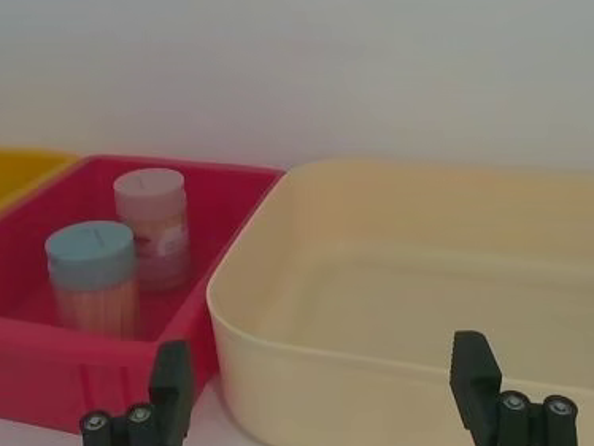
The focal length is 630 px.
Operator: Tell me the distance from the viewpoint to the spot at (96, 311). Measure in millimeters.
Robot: 357 mm
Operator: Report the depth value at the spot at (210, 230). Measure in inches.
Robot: 20.5 in
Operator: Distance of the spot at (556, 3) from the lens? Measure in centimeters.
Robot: 45.3 cm
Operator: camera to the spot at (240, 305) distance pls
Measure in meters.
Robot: 0.383 m
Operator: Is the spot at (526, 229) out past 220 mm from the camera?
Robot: yes
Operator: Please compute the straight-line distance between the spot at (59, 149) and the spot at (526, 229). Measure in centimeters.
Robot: 42.2 cm
